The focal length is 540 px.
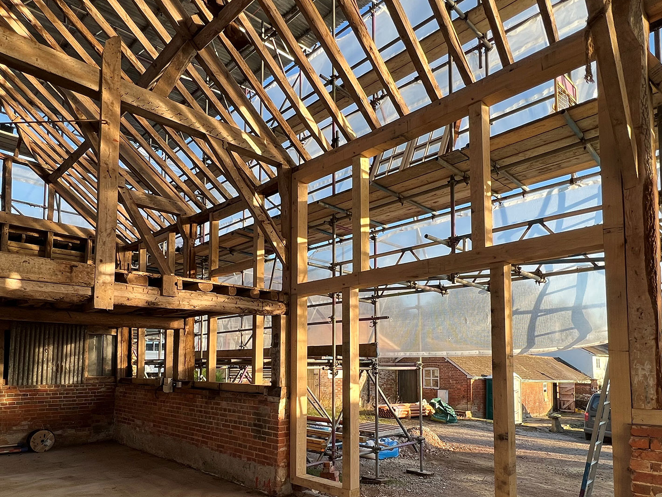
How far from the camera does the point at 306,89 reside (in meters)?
14.4

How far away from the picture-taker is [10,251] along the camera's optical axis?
24.2ft

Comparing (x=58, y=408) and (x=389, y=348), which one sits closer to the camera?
(x=58, y=408)

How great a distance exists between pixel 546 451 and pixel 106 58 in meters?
11.5

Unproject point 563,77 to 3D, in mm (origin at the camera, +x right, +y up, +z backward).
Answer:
(3365, 2474, -7889)

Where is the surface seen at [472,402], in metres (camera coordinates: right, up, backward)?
(4.99, -5.43, -19.15)

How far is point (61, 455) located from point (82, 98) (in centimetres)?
700

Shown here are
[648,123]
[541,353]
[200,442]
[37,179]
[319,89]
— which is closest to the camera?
[648,123]

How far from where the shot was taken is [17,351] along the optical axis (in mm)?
11385

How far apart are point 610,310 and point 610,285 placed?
197 mm

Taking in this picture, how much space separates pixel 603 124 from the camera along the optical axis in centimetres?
453

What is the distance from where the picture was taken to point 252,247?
39.0 ft

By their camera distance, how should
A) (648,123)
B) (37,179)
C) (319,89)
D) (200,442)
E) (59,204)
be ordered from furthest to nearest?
(37,179), (59,204), (200,442), (319,89), (648,123)

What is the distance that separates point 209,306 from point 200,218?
306cm

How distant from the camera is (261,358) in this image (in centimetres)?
837

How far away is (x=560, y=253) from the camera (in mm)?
4787

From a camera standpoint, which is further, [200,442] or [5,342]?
[5,342]

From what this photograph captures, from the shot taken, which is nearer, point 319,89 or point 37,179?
point 319,89

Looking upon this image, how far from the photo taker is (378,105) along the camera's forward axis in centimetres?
1054

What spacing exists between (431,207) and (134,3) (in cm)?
532

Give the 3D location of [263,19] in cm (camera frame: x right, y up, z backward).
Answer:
(-146, 491, -1162)

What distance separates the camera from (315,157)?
296 inches

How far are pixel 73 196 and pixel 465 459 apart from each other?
10317mm
